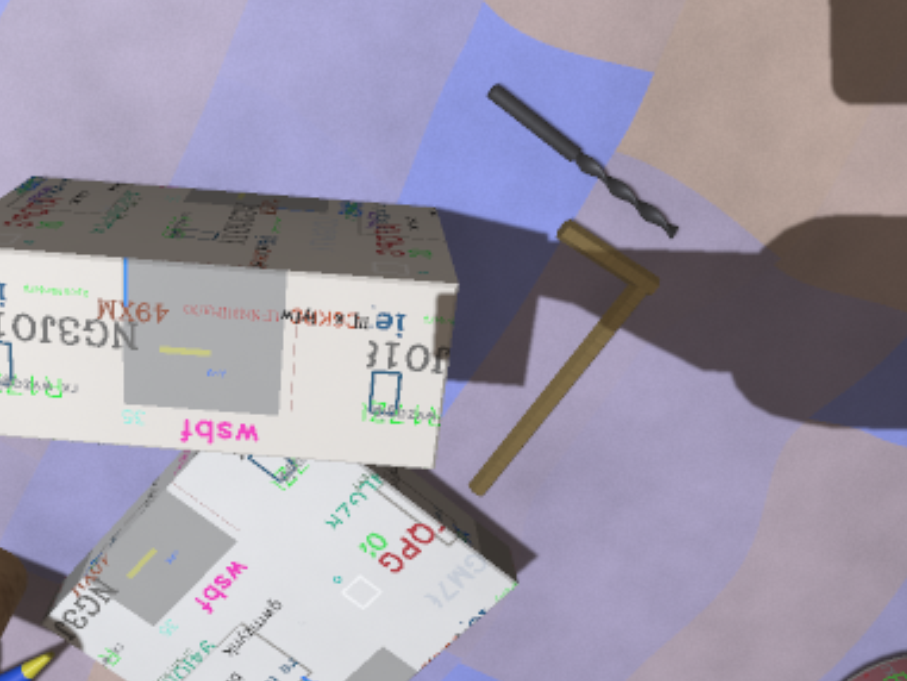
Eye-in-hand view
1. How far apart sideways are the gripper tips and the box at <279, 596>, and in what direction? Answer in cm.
3.1 centimeters to the left
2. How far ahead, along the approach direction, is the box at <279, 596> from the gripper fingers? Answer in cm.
Approx. 16.5 centimeters
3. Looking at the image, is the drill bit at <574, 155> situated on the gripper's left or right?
Right
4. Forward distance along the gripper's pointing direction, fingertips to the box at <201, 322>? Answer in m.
Approx. 0.120 meters
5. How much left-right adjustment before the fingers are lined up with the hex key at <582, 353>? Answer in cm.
5.6 centimeters to the right
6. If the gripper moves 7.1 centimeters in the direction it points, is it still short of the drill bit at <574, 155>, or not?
Yes
